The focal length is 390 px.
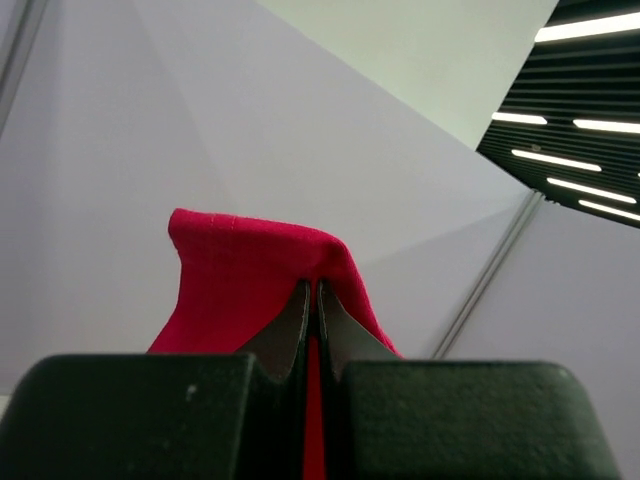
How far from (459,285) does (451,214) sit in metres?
0.23

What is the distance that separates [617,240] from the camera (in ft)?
3.01

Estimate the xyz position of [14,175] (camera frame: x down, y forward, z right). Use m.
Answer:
(-0.120, 0.697, -0.550)

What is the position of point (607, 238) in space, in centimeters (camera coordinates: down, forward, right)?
(-0.9, 93.5, 69.0)

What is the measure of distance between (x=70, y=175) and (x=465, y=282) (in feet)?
3.36

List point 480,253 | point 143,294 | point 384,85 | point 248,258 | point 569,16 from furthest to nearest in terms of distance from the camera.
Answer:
1. point 569,16
2. point 480,253
3. point 384,85
4. point 143,294
5. point 248,258

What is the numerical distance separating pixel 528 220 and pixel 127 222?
1.04 metres

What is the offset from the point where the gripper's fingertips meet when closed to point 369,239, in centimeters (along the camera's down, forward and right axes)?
(-2.5, 84.5, 12.6)

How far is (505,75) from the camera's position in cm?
101.8

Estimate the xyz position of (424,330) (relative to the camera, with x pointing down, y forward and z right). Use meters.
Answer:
(0.263, 1.171, 0.309)

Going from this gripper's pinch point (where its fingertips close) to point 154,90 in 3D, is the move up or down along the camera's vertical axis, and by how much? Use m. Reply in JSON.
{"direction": "up", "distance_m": 0.301}

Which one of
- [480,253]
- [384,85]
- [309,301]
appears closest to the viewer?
[309,301]

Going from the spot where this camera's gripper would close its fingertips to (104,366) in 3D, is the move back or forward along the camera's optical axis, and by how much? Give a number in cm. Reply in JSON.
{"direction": "back", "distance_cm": 11.4}

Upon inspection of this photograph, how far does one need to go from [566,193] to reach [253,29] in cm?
388.7

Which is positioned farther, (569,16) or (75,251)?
(569,16)

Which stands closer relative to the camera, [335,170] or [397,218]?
[335,170]

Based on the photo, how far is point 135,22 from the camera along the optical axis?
680 mm

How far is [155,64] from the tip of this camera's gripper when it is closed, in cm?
72.3

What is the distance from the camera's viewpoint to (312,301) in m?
0.13

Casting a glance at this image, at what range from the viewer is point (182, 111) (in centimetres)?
75.3

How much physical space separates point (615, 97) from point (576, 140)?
0.61 m

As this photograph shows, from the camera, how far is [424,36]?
914 millimetres

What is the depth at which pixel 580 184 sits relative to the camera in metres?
3.56

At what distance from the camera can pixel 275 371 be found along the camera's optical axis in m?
0.07

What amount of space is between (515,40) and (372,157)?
1.635 ft

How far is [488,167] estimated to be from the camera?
3.417 ft

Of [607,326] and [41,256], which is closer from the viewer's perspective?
[41,256]
